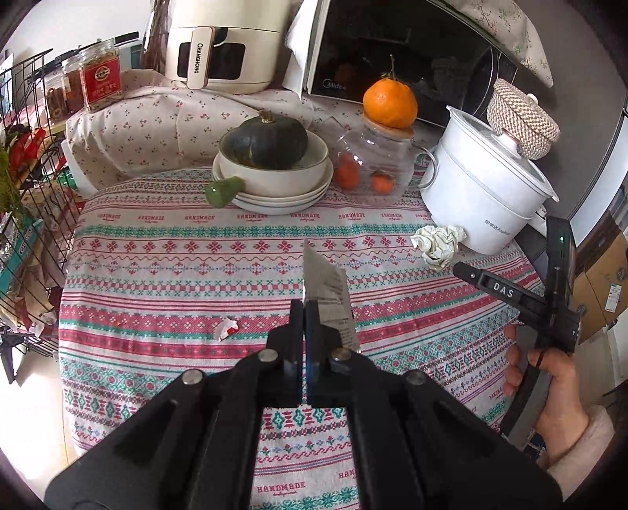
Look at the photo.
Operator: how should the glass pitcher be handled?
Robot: gently, keep it upright
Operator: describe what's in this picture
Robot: A black gripper reaches over a table with a patterned cloth holding stacked bowls, a glass pitcher, a white pot and some scraps, with a hand holding a black device at the right.
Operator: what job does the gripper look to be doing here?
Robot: It seems to be clearing scraps and wrappers off the table.
Operator: Which of the tablecloth @ (157, 282) and the grey packet @ (327, 292) is at the front, depth-wise?
Robot: the grey packet
